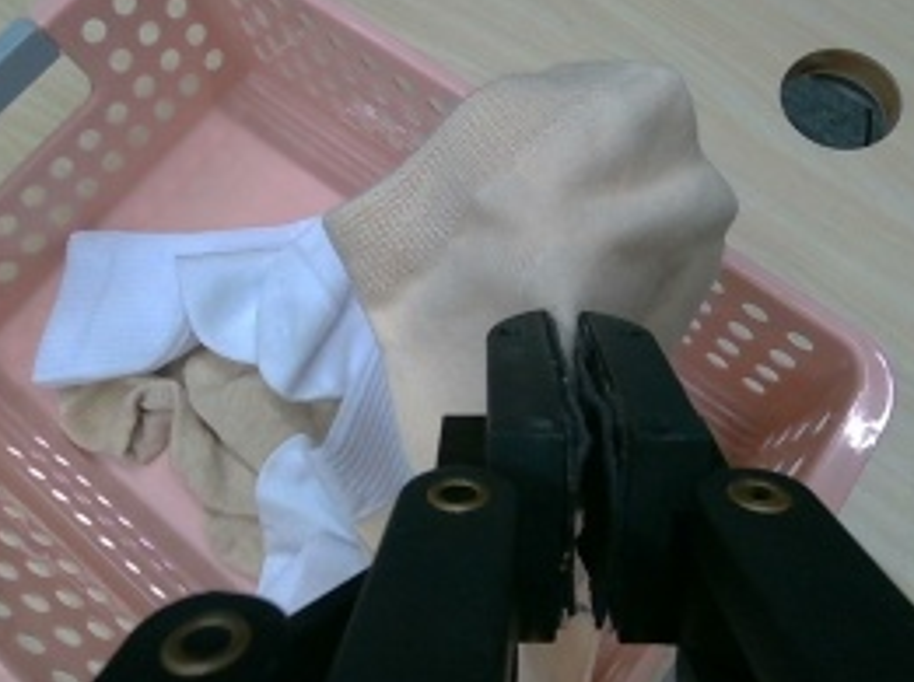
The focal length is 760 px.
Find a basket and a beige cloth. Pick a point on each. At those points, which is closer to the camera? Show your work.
Basket: pixel (257, 106), depth: about 33.5 cm
Beige cloth: pixel (555, 208), depth: about 12.6 cm
Depths: 12.6 < 33.5
Closer: beige cloth
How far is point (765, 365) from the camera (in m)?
0.24
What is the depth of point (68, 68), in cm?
35.6
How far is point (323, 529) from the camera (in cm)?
25.4
